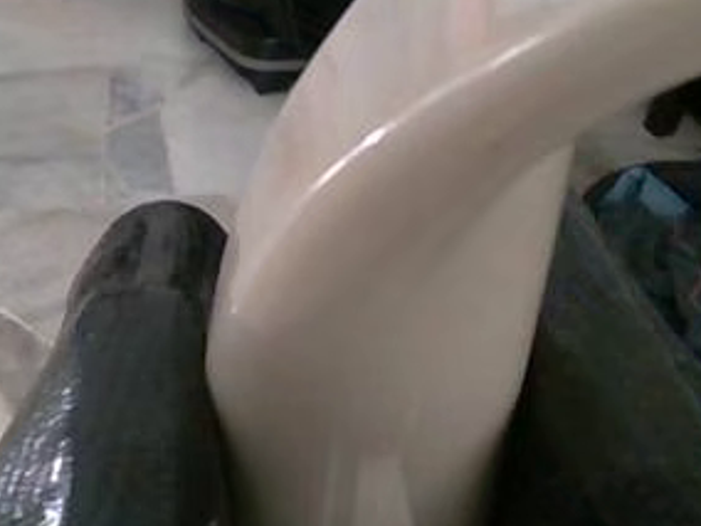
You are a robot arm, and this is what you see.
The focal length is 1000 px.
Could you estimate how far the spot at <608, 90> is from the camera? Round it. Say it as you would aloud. Nine centimetres.
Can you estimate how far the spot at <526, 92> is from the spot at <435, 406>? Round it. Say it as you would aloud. Four centimetres.
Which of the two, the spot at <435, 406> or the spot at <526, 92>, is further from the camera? The spot at <526, 92>.
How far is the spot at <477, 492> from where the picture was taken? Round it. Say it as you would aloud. Seven centimetres.
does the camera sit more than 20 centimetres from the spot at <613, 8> No.
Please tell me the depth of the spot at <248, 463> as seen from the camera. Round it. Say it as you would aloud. Seven centimetres.
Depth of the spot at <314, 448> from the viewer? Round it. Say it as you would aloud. Seven centimetres.
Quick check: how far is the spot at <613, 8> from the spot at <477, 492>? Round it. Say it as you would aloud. Four centimetres.
